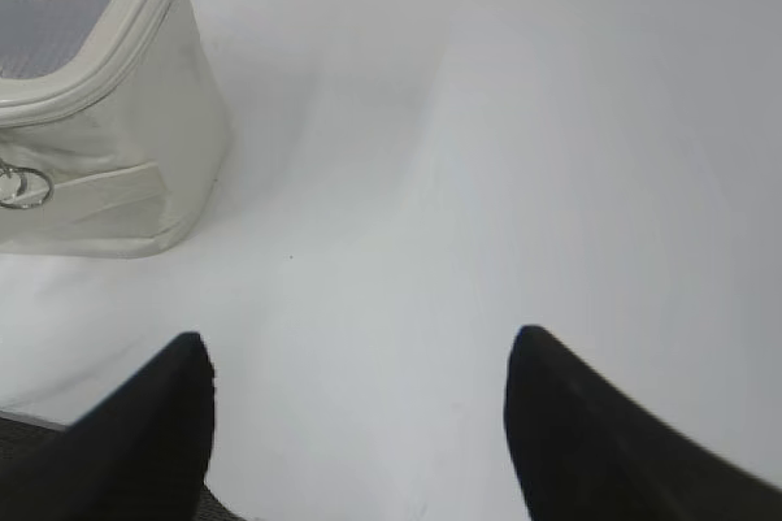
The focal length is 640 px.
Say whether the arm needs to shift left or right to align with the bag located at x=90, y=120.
left
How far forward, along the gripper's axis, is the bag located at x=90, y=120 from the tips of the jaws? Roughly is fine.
Estimated 21 cm.
